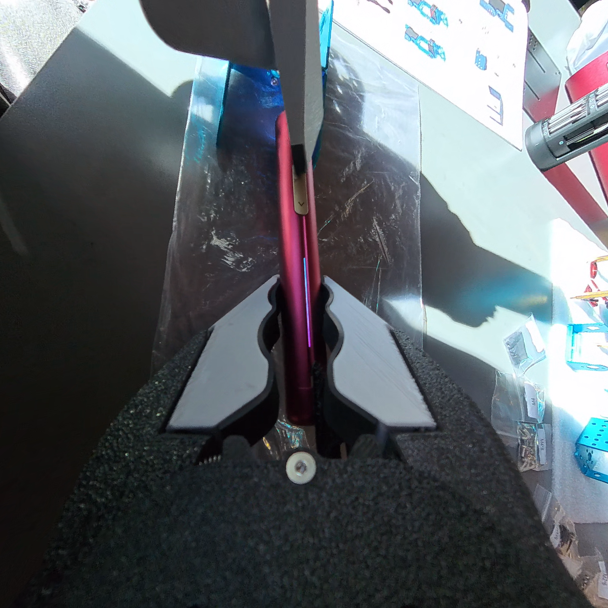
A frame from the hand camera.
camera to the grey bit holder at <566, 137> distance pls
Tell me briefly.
Somewhere near 27.1 centimetres.
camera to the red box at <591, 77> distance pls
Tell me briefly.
Somewhere near 32.4 centimetres.
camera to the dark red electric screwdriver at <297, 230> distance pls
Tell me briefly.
Somewhere near 12.6 centimetres.
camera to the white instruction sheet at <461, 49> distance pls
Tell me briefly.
Somewhere near 26.2 centimetres.
